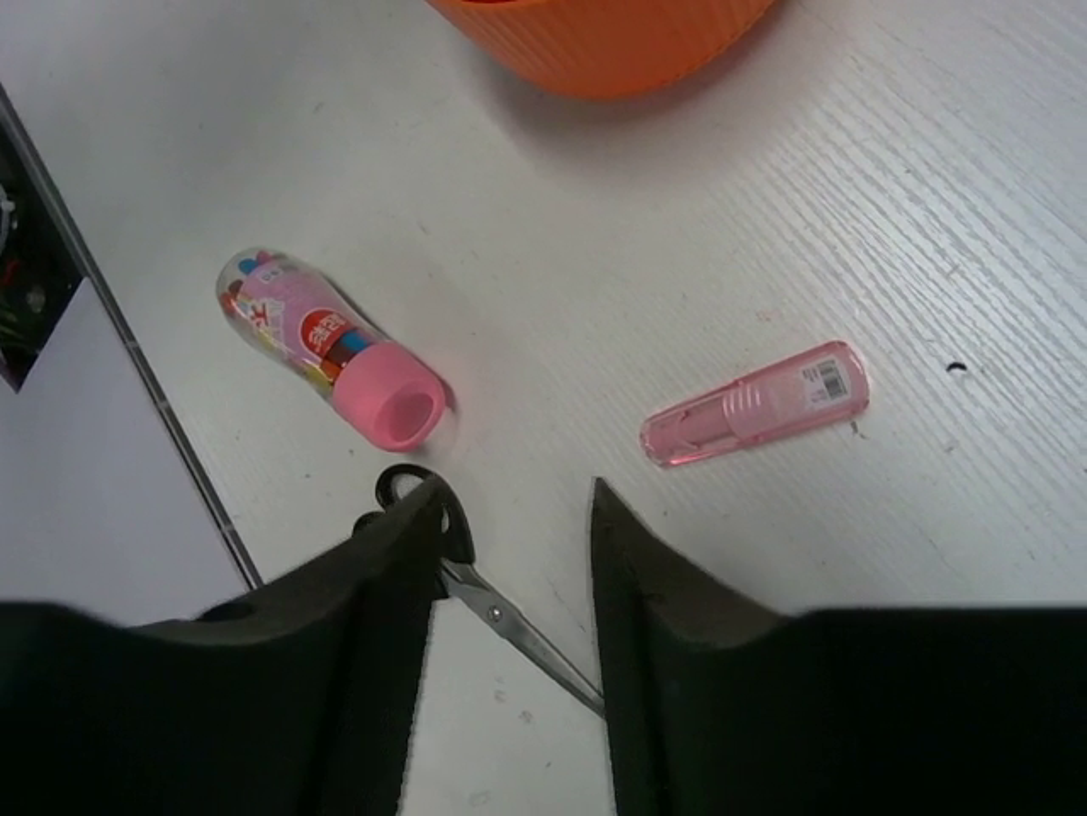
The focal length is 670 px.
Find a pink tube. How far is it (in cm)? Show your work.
Position in the image: (756, 405)
Edge pixels: (641, 436), (865, 374)
Size in pixels = √((865 − 641)² + (436 − 374)²) = 232 px
True size ≈ 8.4 cm
Depth = focal length × true size / size in pixels = 670 × 8.4 / 232 = 24.3 cm
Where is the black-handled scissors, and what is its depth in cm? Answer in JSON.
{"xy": [510, 616], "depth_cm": 30.3}
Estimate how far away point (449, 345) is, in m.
0.320
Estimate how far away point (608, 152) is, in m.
0.281
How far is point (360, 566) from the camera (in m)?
0.094
